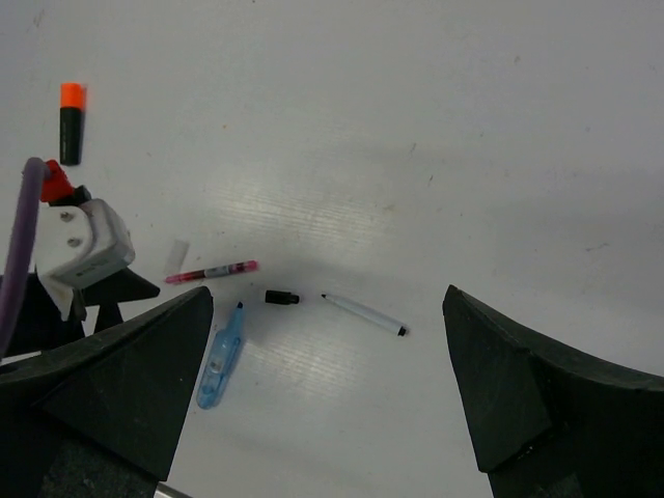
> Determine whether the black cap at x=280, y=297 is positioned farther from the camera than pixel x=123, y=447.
yep
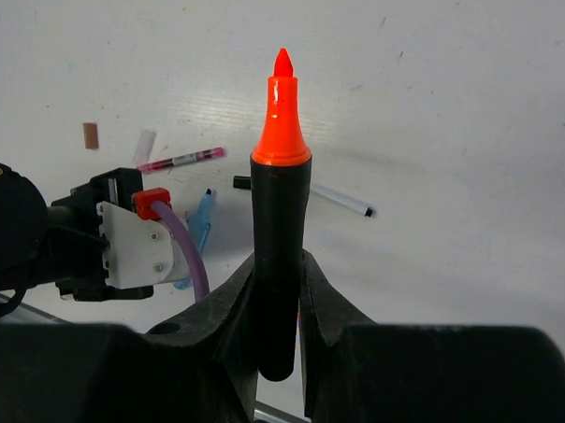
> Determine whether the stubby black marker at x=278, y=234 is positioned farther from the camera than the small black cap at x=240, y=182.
nope
